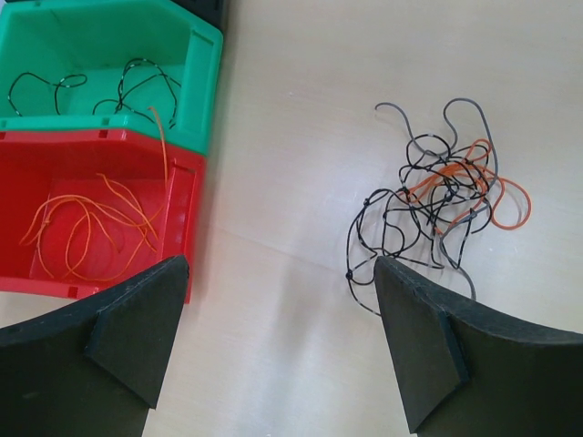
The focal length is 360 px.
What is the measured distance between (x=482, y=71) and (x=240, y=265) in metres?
0.262

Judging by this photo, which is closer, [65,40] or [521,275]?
[521,275]

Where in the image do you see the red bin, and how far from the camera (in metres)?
[91, 141], 0.253 metres

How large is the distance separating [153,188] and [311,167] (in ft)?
0.470

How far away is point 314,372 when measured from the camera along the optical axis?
268 millimetres

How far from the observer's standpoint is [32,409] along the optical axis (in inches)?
2.55

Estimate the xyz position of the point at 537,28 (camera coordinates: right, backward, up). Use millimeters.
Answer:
(208, -301, 166)

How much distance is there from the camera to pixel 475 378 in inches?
2.76

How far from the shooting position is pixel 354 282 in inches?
10.82

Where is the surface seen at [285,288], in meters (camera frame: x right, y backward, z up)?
(-0.007, -0.286, -0.052)

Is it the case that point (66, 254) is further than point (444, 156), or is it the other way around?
point (66, 254)

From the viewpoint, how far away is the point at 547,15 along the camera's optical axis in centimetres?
30.2

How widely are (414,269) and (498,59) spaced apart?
195mm

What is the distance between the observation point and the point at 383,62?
318mm

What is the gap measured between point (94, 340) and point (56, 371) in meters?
0.013

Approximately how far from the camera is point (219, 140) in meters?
0.328

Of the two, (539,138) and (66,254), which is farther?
(66,254)

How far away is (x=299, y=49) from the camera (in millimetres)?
336
